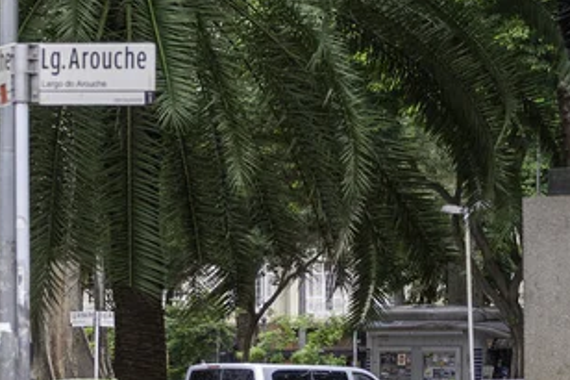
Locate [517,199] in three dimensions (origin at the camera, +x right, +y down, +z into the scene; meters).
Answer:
(2.07, 0.08, 17.50)

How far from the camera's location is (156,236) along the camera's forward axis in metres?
14.7

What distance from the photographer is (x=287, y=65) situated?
56.0 ft

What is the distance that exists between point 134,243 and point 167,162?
109 inches

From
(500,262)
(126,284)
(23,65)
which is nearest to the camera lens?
(23,65)

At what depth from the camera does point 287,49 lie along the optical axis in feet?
54.8

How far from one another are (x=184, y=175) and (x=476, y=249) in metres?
22.7

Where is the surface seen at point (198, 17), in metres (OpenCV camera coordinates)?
(-0.70, -1.40, 15.95)

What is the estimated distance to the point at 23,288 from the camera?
11430 mm

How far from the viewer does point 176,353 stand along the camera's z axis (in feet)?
210

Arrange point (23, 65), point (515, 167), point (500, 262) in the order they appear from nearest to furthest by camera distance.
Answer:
point (23, 65) → point (515, 167) → point (500, 262)

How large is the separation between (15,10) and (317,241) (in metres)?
9.37

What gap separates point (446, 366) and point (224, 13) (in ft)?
137

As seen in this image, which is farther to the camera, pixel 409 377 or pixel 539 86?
pixel 409 377

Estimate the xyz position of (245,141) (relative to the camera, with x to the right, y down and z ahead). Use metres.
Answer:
(-0.31, -0.38, 15.32)

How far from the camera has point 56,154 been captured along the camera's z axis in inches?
584

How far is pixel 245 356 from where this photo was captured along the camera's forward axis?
43526 mm

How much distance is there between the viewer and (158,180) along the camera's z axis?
15.1 meters

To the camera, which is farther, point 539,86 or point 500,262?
point 500,262

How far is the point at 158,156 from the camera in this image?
50.3 feet

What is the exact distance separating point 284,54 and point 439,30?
139cm

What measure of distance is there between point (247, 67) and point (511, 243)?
20.7 metres

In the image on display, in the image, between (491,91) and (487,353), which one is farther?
(487,353)
